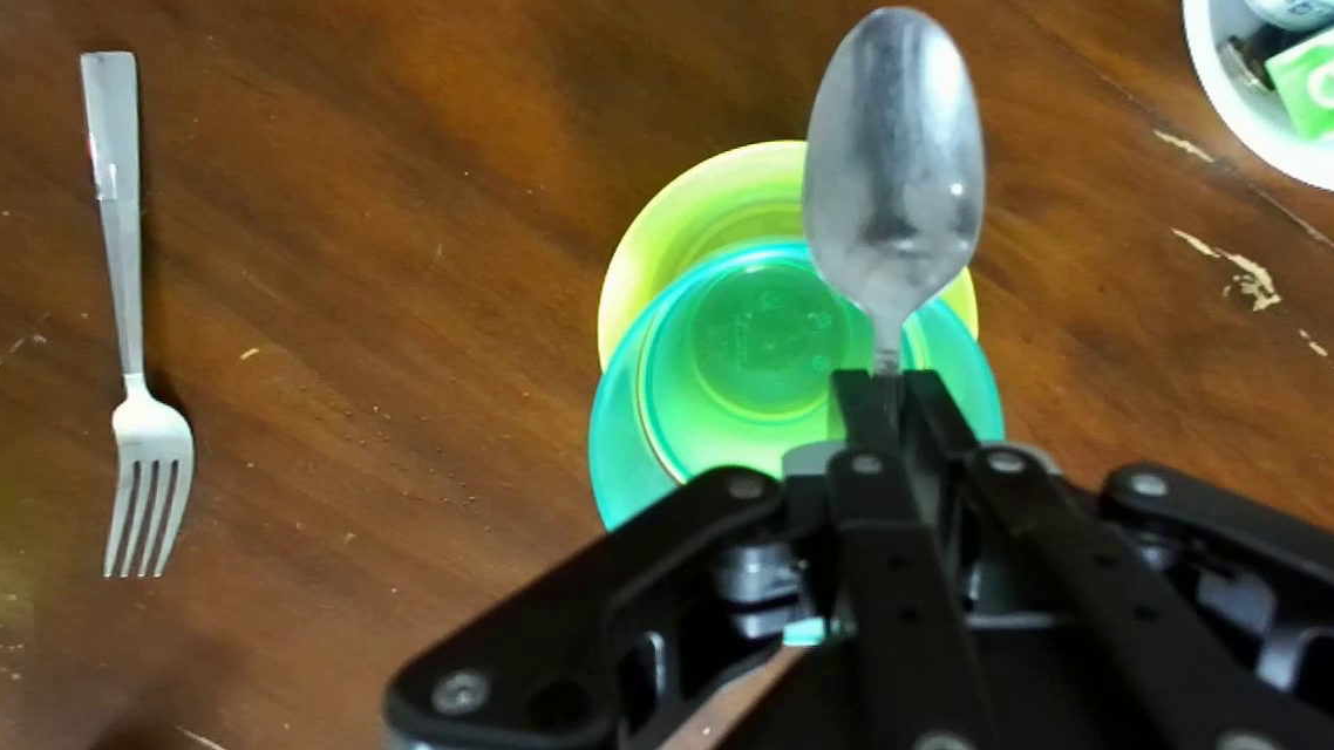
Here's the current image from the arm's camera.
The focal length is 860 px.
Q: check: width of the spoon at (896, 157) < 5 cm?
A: yes
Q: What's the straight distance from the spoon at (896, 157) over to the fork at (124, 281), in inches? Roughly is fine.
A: It's about 11 in.
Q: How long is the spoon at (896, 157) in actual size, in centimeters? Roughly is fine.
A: Estimated 7 cm.
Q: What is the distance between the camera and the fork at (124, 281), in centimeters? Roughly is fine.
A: That's 31 cm.
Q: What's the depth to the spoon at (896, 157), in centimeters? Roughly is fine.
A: It's roughly 16 cm from the lens.
